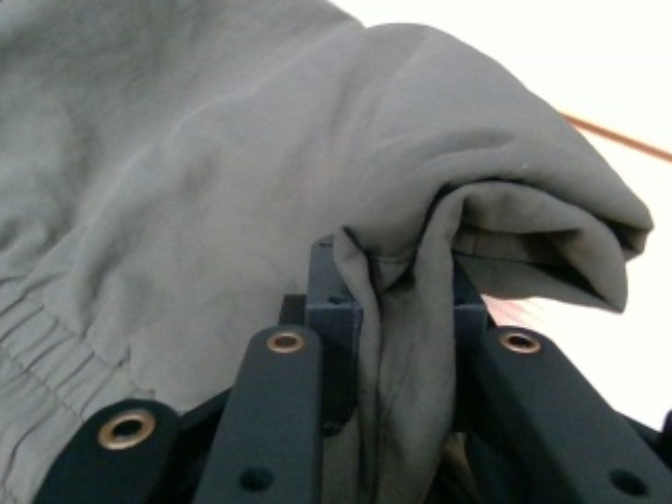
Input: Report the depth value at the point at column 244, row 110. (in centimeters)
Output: 15.3
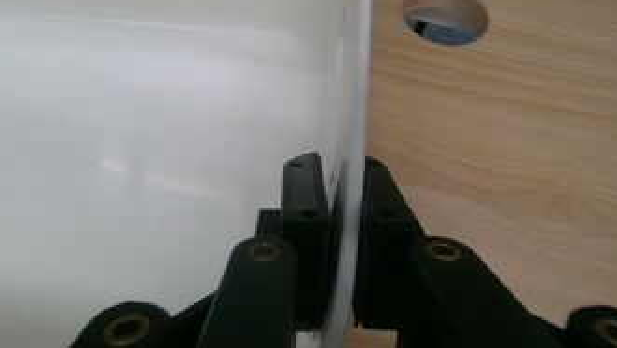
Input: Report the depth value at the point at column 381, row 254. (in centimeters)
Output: 7.7
